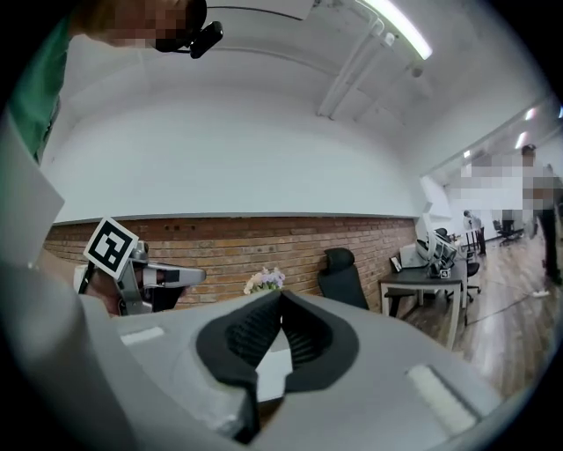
From the viewpoint of this photo, the spot at pixel (385, 151) is 175 cm away.
When the spot at pixel (264, 136) and the spot at pixel (338, 284) are compared by camera distance, the farther is the spot at pixel (264, 136).
In terms of distance to the camera, between the spot at pixel (229, 235) and the spot at pixel (396, 180) the larger belongs to the spot at pixel (396, 180).
The camera depth at the spot at pixel (212, 198) is 75 cm.
The camera depth at the spot at pixel (201, 151) is 81 cm.
